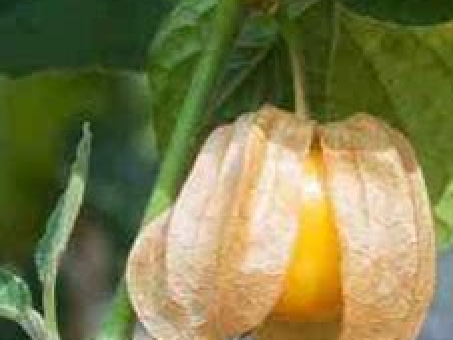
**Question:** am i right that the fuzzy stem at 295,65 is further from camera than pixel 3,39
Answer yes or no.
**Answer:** No.

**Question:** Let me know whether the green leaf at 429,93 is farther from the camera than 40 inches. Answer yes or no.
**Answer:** No.

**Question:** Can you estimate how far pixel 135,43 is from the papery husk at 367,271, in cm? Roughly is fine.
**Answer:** Somewhere around 15 centimeters.

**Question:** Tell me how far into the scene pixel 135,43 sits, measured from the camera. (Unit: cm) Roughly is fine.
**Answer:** Depth: 62 centimeters.

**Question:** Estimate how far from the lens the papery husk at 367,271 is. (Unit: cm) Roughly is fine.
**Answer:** That's 47 centimeters.

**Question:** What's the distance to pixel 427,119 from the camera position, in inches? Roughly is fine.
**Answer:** The camera is 21 inches from pixel 427,119.

